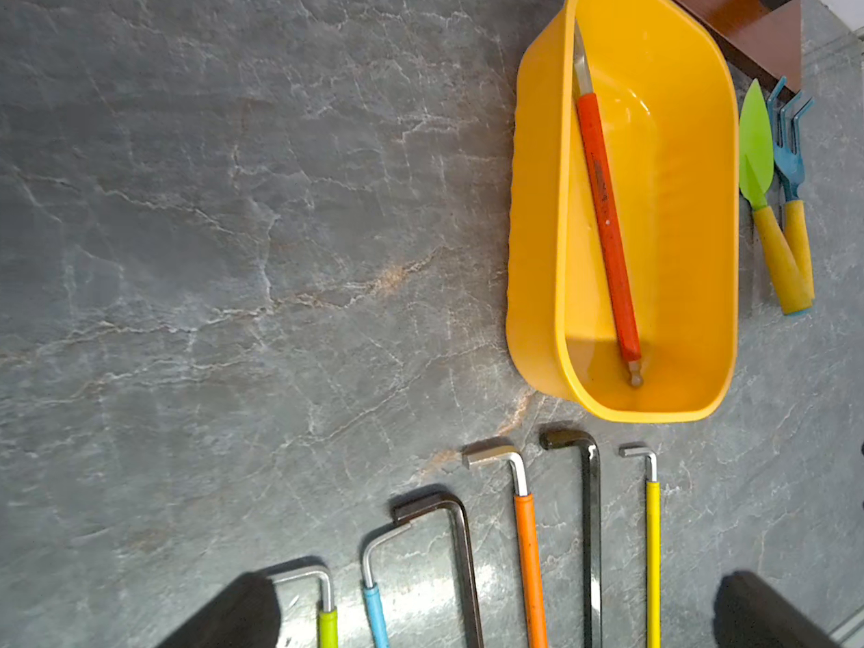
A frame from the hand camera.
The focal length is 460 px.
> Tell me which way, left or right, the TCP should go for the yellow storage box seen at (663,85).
right
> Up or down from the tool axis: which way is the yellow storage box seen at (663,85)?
up
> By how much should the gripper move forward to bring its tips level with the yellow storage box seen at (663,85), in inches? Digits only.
12.5
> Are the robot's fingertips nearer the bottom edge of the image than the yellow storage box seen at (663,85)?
yes
